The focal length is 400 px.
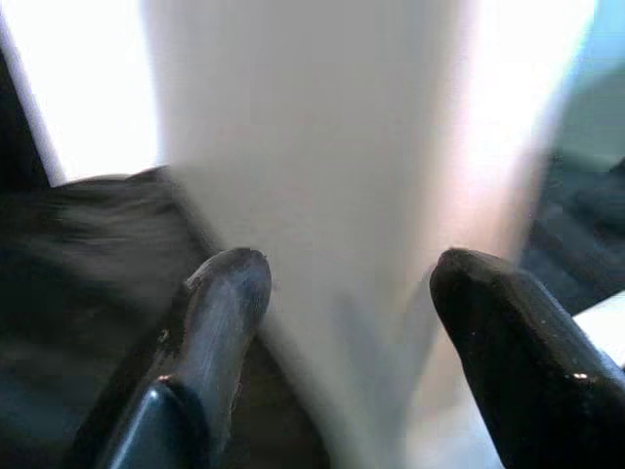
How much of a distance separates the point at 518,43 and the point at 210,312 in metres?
0.09

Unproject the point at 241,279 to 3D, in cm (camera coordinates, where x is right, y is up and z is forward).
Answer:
(-1.6, -1.0, 8.4)

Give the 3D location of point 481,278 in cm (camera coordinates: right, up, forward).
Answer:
(3.2, -0.9, 7.7)

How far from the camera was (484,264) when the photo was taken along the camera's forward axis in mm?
80

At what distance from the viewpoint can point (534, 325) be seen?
6.4 cm

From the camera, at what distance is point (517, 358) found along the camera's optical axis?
0.07 metres

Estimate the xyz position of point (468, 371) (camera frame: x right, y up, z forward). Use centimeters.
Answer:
(3.1, -2.9, 8.2)

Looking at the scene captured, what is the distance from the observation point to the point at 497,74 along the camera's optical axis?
0.291ft

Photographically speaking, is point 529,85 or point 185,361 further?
point 529,85

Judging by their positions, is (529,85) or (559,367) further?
(529,85)

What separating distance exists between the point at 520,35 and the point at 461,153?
27 mm

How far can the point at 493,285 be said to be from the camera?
2.91 inches

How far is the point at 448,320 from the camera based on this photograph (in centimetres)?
9.1

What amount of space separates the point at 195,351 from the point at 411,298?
0.211 ft

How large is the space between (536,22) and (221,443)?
0.10 m

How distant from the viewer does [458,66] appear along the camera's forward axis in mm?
93

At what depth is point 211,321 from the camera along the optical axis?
0.221 feet

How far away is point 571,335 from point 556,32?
63mm

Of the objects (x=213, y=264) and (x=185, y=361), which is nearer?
(x=185, y=361)

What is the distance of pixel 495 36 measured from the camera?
0.09m
